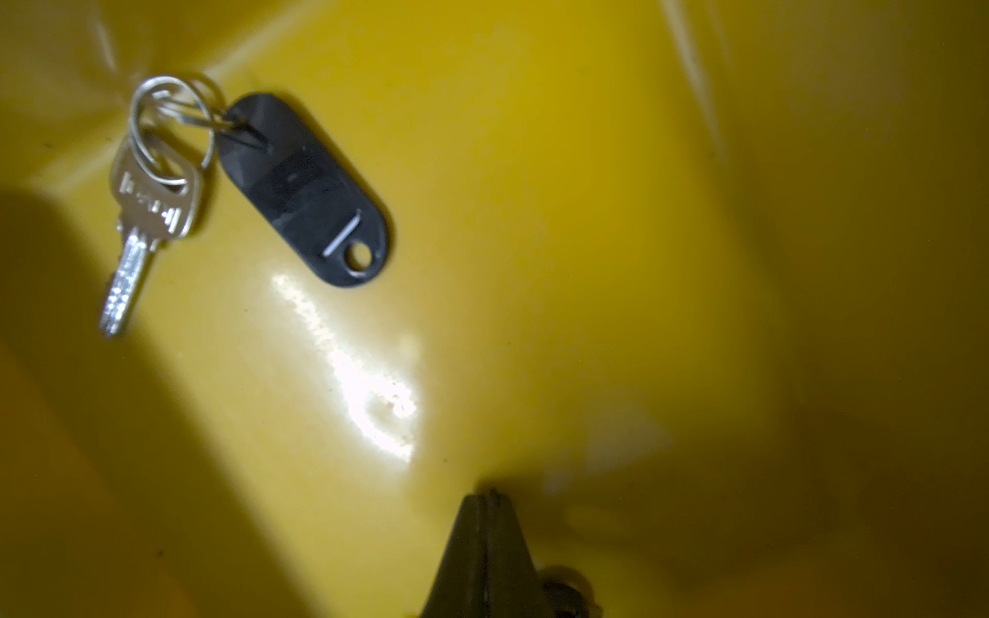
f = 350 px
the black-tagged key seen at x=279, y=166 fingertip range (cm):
9.7
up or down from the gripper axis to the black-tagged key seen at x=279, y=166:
up
